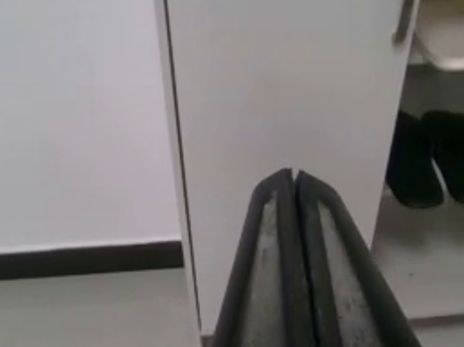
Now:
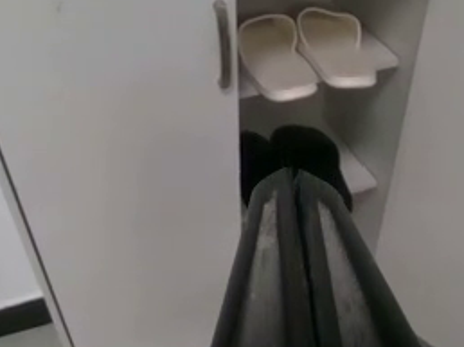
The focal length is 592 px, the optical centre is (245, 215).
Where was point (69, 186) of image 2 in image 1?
[229, 120]
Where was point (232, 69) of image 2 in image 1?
[409, 26]
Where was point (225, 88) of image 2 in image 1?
[397, 45]
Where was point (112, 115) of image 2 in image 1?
[284, 56]
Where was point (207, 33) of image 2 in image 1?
out of view
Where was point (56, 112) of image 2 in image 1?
[234, 43]
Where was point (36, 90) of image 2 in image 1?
[221, 19]
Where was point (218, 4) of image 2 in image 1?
out of view
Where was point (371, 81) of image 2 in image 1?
out of view
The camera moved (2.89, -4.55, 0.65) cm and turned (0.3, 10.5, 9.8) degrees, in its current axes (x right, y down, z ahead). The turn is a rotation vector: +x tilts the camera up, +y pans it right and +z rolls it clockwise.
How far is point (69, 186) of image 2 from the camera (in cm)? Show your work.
Match in image 1: (229, 120)
Lens distortion: small
Corrected for the turn = (229, 120) rotated by (-0.3, -10.5, -9.8) degrees = (103, 135)
Parallax in y = 135 - 186 = -51 px
Pixels from centre = 135 - 215 = -80 px
Depth = (focal length * move down - pixels from centre * move ahead) / parallax = (592 * (-4.55) - (-80) * 0.65) / (-51) = (-2693.6 - (-52)) / (-51) = -2641.6 / (-51) = 51.8 cm
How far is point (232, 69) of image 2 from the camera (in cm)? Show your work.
Match in image 1: (409, 26)
Lens distortion: small
Corrected for the turn = (409, 26) rotated by (-0.3, -10.5, -9.8) degrees = (264, 19)
Parallax in y = 19 - 69 = -50 px
Pixels from centre = 19 - 215 = -196 px
Depth = (focal length * move down - pixels from centre * move ahead) / parallax = (592 * (-4.55) - (-196) * 0.65) / (-50) = (-2693.6 - (-127.4)) / (-50) = -2566.2 / (-50) = 51.3 cm
